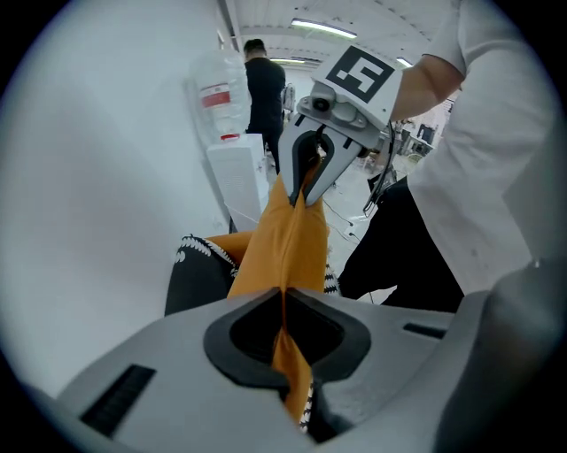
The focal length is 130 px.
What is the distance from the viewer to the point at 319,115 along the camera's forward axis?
0.128 m

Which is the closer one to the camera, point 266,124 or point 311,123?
point 311,123

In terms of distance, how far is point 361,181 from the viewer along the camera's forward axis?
1.972 metres

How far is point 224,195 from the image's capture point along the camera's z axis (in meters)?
0.940

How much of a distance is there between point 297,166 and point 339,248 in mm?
1210

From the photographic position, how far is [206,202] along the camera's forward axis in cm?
81.1

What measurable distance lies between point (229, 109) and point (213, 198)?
24.16 inches

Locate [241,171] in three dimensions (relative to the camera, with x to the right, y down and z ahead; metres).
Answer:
(-0.241, -0.322, 0.781)

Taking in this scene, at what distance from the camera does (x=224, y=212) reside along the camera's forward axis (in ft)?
3.749

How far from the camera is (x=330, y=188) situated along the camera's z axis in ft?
6.018

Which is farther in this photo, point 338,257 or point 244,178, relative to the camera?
point 338,257

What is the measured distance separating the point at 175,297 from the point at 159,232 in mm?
233

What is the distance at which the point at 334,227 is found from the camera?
4.462 feet

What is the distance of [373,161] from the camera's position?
93.63 inches

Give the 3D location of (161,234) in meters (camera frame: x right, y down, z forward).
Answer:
(-0.426, 0.040, 0.387)

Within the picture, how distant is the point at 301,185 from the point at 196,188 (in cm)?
74.3

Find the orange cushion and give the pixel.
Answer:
(283, 234)

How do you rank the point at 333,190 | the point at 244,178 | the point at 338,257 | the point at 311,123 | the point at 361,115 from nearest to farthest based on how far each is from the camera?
1. the point at 361,115
2. the point at 311,123
3. the point at 244,178
4. the point at 338,257
5. the point at 333,190
